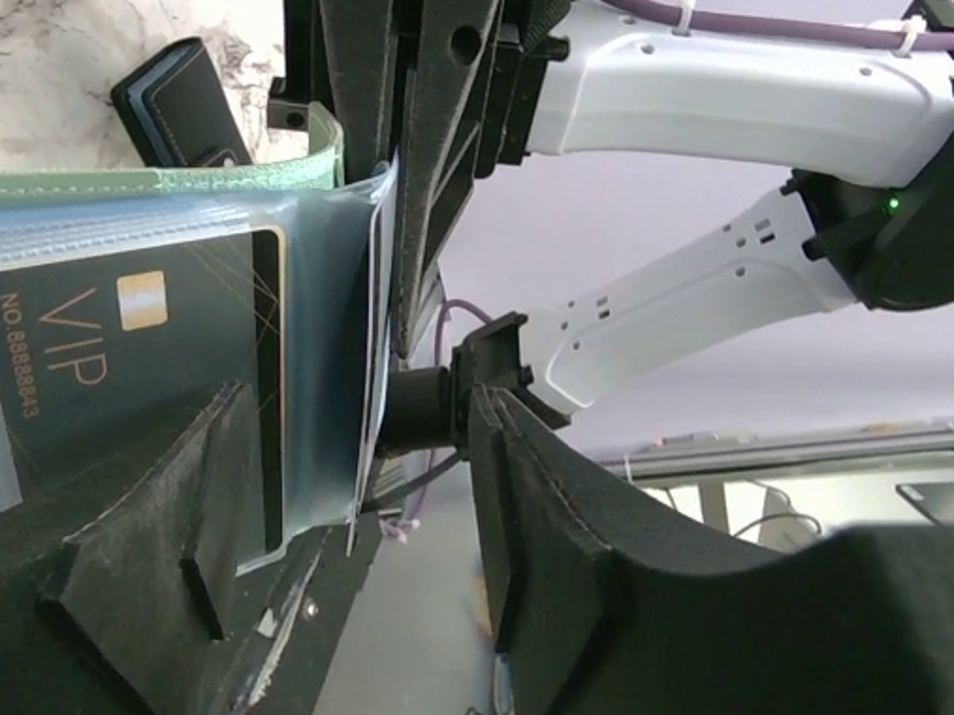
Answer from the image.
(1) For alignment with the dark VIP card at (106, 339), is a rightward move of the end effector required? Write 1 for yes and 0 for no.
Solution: 0
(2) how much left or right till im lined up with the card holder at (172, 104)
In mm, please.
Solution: 94 to the left
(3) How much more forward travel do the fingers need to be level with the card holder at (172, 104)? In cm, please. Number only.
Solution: 20.6
